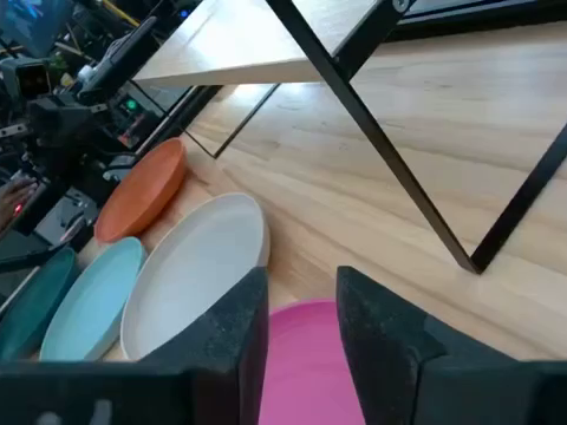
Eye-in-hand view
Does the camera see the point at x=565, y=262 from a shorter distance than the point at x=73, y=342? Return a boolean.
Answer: True
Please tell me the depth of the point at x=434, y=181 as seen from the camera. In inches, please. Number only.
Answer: 11
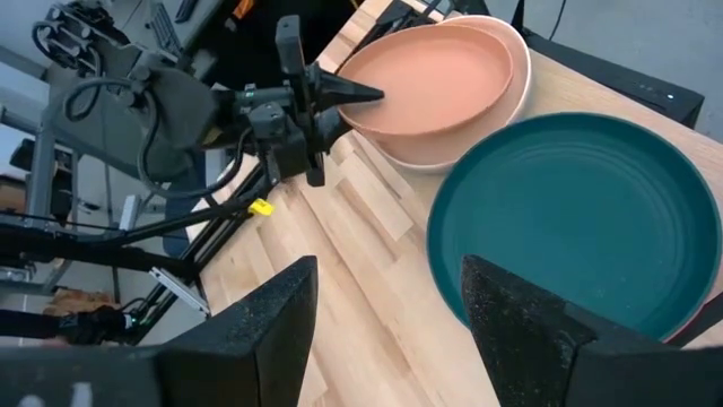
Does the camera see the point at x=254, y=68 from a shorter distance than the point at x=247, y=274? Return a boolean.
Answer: False
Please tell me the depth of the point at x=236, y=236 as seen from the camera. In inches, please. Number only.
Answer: 33
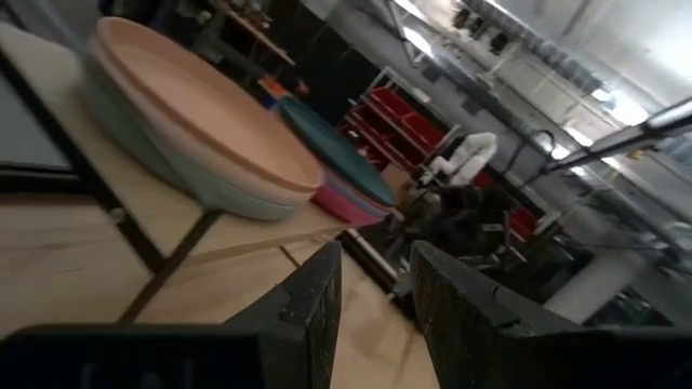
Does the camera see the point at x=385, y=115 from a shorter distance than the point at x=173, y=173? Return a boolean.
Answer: False
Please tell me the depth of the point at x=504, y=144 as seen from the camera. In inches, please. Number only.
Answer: 177
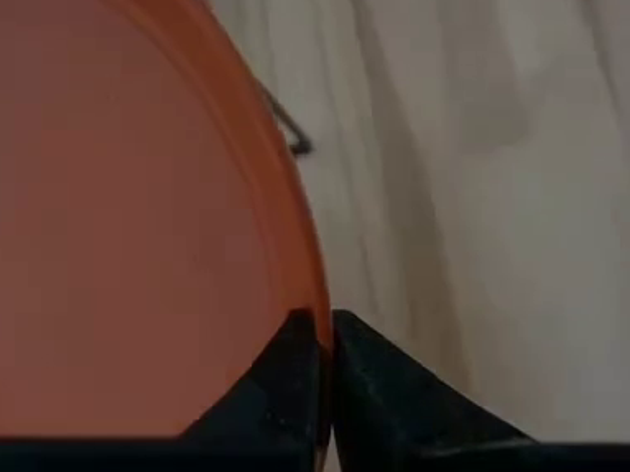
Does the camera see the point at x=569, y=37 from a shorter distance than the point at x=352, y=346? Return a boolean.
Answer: False
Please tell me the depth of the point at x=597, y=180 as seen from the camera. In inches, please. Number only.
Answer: 13
